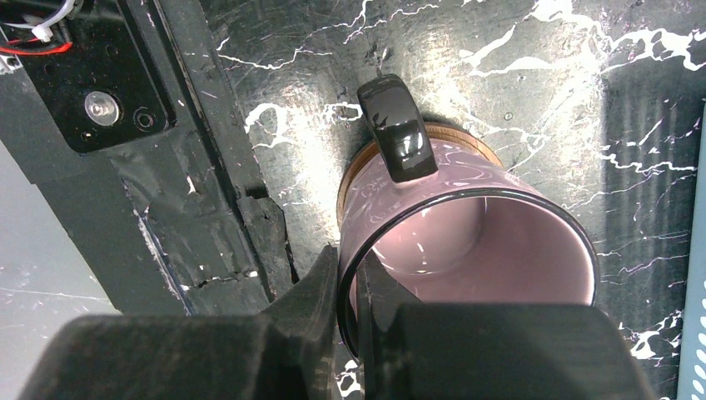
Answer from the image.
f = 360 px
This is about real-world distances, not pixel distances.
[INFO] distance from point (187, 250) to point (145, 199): 4.5 cm.
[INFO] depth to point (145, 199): 24.3 cm.
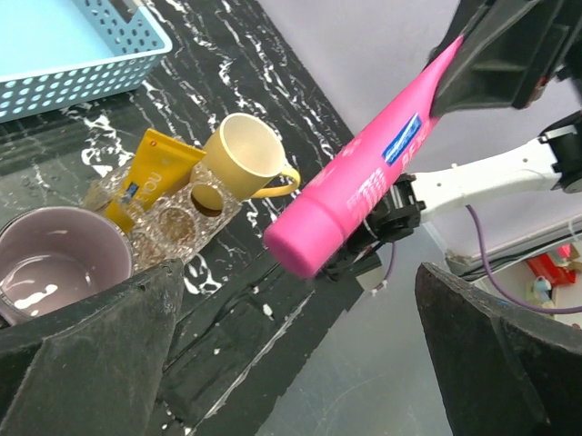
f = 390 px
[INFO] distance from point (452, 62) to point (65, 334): 21.0 cm.
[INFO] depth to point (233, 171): 40.3 cm.
